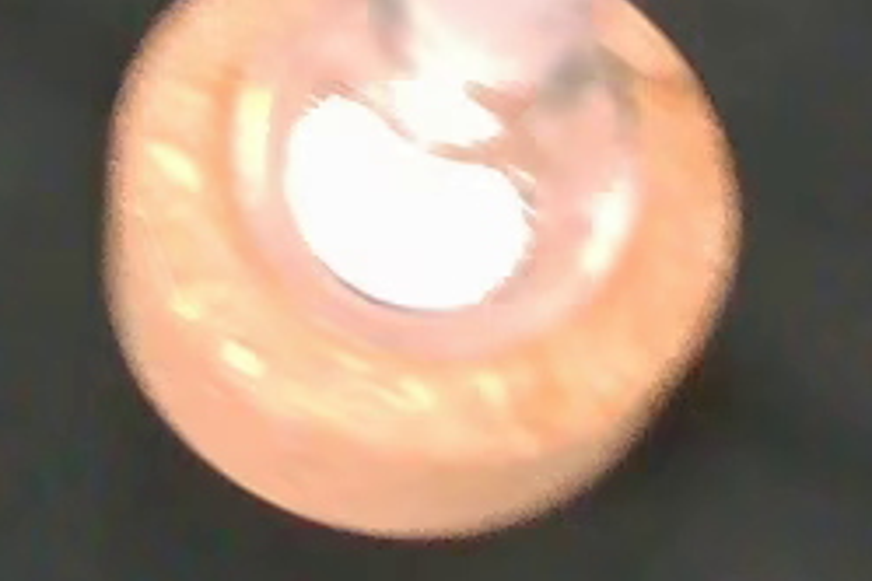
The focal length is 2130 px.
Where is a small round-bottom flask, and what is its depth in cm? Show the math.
Position in the image: (421, 190)
Edges: (149, 397), (672, 45)
Size in pixels = √((672 - 149)² + (397 - 45)²) = 630 px
Actual size ≈ 8.2 cm
Distance from the camera = focal length · actual size / size in pixels = 2130 · 8.2 / 630 = 27.7 cm
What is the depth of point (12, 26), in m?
0.295
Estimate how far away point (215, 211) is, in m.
0.260
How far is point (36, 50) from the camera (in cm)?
29.4
